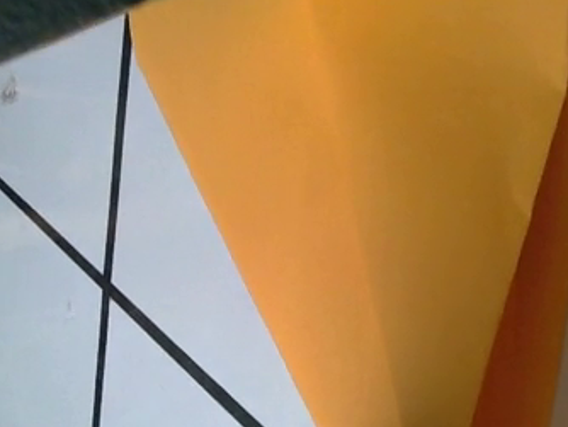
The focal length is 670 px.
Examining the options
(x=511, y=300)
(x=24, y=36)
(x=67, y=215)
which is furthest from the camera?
(x=67, y=215)

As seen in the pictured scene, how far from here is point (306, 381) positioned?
11.2 cm

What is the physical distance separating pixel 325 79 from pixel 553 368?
5.2cm

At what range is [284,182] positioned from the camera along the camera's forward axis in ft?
0.363

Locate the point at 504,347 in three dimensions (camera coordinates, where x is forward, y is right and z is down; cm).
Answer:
(8.2, 2.8, 1.7)

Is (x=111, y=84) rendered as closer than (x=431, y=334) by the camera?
No

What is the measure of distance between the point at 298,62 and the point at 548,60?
42 millimetres

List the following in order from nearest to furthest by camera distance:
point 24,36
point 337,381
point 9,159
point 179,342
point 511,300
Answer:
1. point 24,36
2. point 511,300
3. point 337,381
4. point 179,342
5. point 9,159

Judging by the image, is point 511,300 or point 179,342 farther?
point 179,342

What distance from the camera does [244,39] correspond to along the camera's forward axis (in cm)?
11.5

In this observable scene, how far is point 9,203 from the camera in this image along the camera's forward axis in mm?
208

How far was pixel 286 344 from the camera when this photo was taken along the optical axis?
0.115m

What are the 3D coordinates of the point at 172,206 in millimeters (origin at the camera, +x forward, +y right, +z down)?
(139, -23, -1)

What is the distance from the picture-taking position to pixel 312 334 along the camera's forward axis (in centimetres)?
11.0

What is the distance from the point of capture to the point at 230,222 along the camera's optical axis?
0.123 m

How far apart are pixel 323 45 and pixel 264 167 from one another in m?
0.024

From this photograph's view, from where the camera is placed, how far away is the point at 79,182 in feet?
0.559

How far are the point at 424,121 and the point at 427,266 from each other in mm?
19

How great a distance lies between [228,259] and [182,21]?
4.5 cm

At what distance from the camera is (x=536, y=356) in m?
0.079

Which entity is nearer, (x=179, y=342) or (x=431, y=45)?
(x=431, y=45)

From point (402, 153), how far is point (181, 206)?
58 mm

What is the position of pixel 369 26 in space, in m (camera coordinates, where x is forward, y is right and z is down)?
(0.092, 0.012, -0.025)
